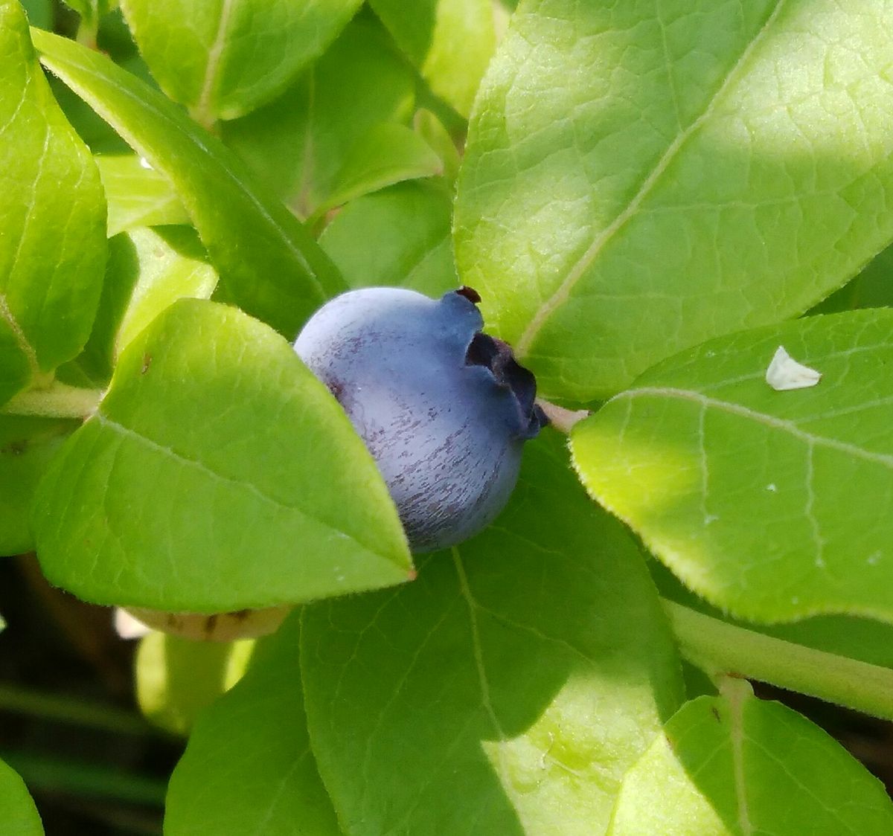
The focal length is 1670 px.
the green leaf at (215, 478) distance from lens - 5.8cm
the dark calyx tip at (509, 379) distance from lens - 6.6cm
the blueberry distance from lens - 6.3cm
the surface at (892, 283) distance from lens - 9.6cm
